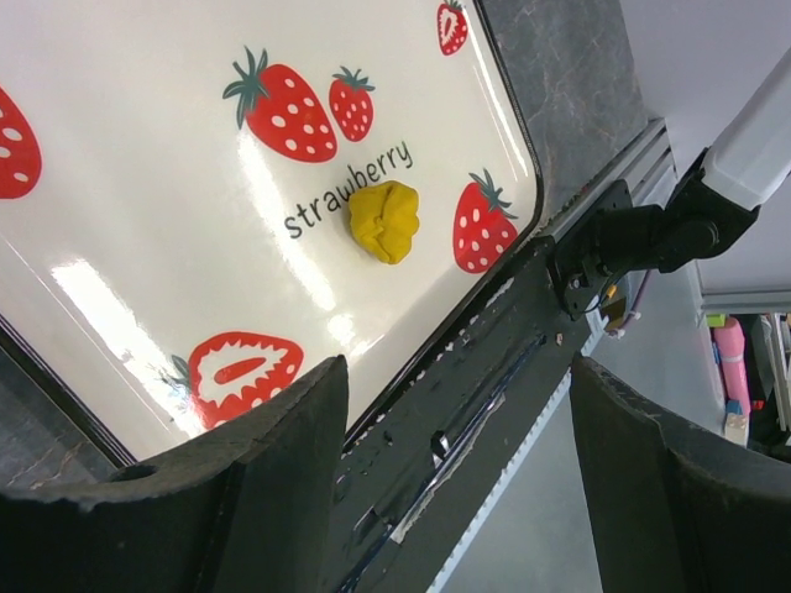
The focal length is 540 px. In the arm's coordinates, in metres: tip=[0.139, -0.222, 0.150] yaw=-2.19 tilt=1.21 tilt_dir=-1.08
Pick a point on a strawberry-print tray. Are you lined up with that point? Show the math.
Strawberry-print tray: pixel (164, 132)
Where the gripper would land if lowered straight down: (220, 363)
Error right in the image ≈ -0.030 m
Error up in the image ≈ 0.098 m
Image right, in the arm's axes = (cos(yaw), sin(yaw)) = (cos(-2.19), sin(-2.19)) = (-0.580, -0.814)
Image up, in the arm's axes = (-sin(yaw), cos(yaw)) = (0.814, -0.580)
Move = error right × image right + error up × image up = -0.030 × (-0.580, -0.814) + 0.098 × (0.814, -0.580) = (0.097, -0.032) m
Target = tip + move = (0.139, -0.222) + (0.097, -0.032) = (0.236, -0.254) m
Distance to move = √(0.097² + (-0.032)²) = 0.102 m
Lined up (within 0.02 m)? 0.102 ≥ 0.02, so no
